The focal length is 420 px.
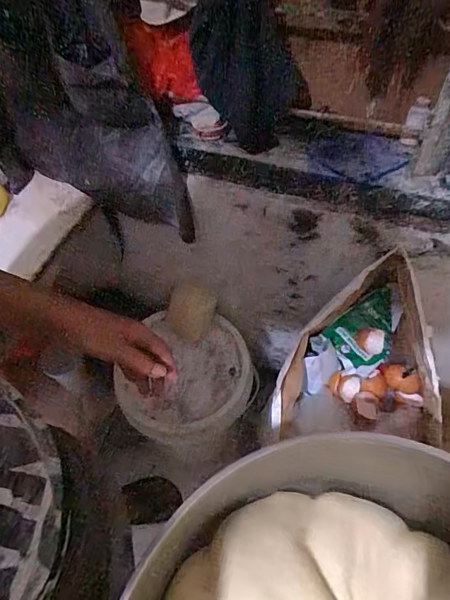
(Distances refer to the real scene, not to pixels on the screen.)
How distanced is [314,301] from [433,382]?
13.80 inches

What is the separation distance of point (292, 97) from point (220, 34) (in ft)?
0.457

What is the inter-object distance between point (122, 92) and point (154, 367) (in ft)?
1.402

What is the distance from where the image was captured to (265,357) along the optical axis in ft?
3.782

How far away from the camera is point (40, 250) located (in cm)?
80.1

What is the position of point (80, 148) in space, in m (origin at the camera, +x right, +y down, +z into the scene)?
(-0.243, -0.256, 0.704)

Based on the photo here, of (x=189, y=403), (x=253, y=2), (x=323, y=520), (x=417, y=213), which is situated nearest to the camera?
(x=253, y=2)

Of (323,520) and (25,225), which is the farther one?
(25,225)

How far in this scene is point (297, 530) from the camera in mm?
545

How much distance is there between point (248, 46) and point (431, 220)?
36.8 cm

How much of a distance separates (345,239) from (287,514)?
1.430ft

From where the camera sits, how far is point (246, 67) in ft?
2.045

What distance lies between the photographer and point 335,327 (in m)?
0.688

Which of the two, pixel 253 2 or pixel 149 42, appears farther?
pixel 149 42

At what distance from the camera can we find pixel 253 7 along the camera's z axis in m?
0.475

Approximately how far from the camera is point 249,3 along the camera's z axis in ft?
1.580

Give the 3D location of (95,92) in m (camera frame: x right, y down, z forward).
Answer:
(-0.193, -0.309, 0.621)

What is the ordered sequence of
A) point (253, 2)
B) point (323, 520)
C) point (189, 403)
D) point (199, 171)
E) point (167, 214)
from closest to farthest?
1. point (253, 2)
2. point (323, 520)
3. point (199, 171)
4. point (167, 214)
5. point (189, 403)

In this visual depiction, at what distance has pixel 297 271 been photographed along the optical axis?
2.746 ft

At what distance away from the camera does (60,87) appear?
0.623m

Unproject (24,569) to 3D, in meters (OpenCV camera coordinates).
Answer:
(-0.141, 0.190, 0.294)

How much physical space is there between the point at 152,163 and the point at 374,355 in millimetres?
487

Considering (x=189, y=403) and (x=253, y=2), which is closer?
(x=253, y=2)
